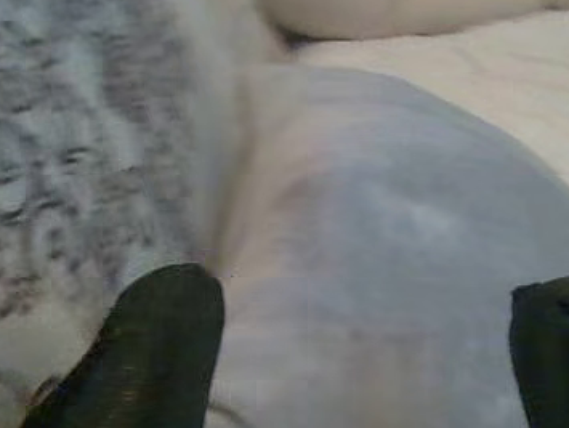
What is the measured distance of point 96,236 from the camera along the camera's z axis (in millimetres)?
180

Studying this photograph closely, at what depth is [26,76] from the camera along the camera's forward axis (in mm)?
174

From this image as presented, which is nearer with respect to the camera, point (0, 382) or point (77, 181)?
point (0, 382)

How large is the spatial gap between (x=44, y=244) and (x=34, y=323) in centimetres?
2.3

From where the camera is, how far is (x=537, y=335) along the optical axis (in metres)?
0.090

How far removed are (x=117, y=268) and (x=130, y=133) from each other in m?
0.065

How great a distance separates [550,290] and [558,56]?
89.7 cm

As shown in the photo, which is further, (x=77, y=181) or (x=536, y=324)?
(x=77, y=181)

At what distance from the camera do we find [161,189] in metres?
0.245

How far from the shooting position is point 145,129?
0.252 m

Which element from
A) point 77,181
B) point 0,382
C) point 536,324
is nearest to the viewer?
point 536,324

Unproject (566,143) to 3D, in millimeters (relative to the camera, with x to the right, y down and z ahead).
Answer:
(296, -74, 681)

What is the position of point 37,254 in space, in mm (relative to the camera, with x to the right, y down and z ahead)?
(-55, 9, 147)

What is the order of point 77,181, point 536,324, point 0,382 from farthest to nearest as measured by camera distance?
point 77,181, point 0,382, point 536,324

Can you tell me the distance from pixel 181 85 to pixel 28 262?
0.628 ft

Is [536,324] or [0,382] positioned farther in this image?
[0,382]

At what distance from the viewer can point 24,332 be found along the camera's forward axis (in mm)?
130

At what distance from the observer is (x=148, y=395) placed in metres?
0.067

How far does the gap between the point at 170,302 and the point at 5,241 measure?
65 mm

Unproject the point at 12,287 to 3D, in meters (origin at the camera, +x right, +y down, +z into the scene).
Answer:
(-0.054, 0.015, 0.132)

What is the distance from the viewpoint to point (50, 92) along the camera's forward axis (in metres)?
0.185

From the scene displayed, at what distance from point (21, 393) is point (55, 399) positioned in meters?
0.058

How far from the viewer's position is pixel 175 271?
0.330 feet
